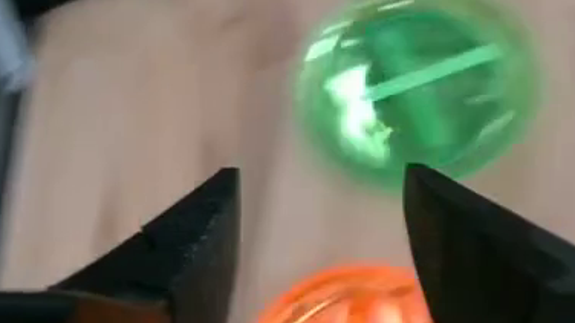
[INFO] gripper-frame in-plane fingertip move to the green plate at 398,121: Right: 7.9 cm, down: 9.0 cm.
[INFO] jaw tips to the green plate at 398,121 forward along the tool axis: 24.9 cm.
